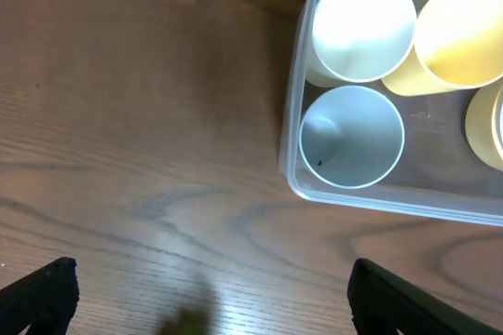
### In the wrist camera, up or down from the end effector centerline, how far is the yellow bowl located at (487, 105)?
up: 0.4 cm

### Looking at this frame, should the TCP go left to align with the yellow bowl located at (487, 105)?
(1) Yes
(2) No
(2)

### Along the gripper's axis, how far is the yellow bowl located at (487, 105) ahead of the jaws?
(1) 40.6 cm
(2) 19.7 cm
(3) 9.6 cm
(2)

